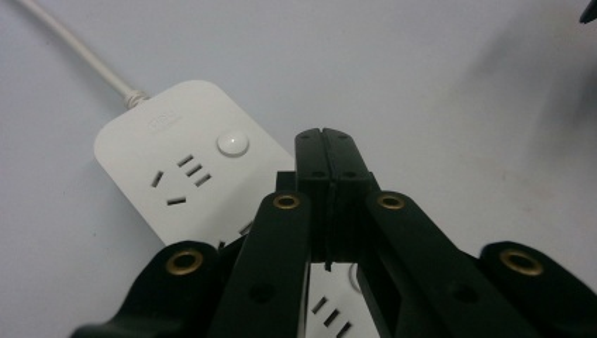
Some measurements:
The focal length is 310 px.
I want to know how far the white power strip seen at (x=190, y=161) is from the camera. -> 141 mm.
